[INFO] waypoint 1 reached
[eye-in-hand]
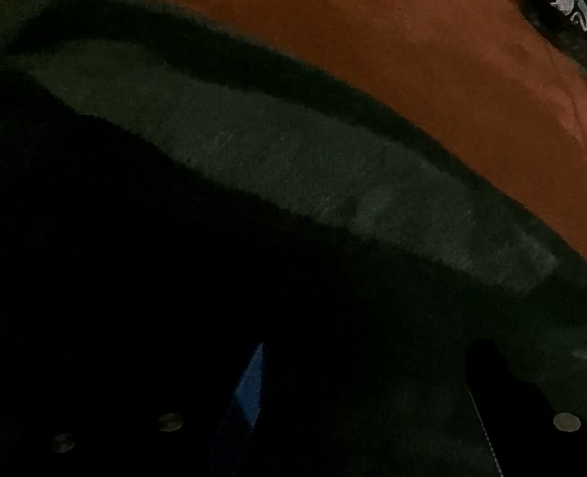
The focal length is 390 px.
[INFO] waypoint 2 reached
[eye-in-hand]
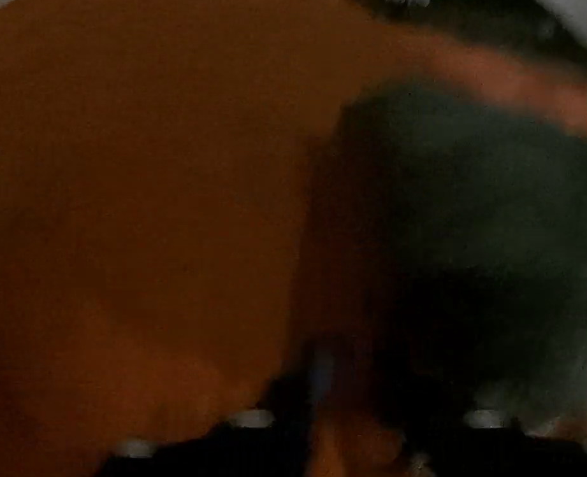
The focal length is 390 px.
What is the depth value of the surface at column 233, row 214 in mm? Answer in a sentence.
The surface at column 233, row 214 is at a depth of 259 millimetres.
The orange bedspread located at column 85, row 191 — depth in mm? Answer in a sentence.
From where the picture was taken, the orange bedspread located at column 85, row 191 is about 256 millimetres away.
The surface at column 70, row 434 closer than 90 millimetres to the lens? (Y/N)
N
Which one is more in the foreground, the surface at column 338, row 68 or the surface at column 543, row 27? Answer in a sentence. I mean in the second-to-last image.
For the surface at column 338, row 68 versus the surface at column 543, row 27, closer to the camera is the surface at column 338, row 68.
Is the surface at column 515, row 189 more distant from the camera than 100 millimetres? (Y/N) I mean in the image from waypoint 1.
Y
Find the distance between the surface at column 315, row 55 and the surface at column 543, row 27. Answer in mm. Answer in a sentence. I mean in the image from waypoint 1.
As the crow flies, the surface at column 315, row 55 to the surface at column 543, row 27 is 418 millimetres.
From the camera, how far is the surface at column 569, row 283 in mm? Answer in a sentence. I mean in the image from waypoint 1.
The surface at column 569, row 283 is at a depth of 211 millimetres.
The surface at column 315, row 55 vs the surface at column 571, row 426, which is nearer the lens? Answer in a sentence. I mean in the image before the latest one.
Of the surface at column 315, row 55 and the surface at column 571, row 426, nearest the camera position is the surface at column 571, row 426.
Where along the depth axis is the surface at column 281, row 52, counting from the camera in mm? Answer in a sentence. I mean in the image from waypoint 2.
The distance between the lens and the surface at column 281, row 52 is 413 millimetres.
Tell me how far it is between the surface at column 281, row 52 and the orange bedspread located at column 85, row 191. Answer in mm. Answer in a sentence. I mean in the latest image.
A straight line from the surface at column 281, row 52 to the orange bedspread located at column 85, row 191 would be 271 millimetres long.
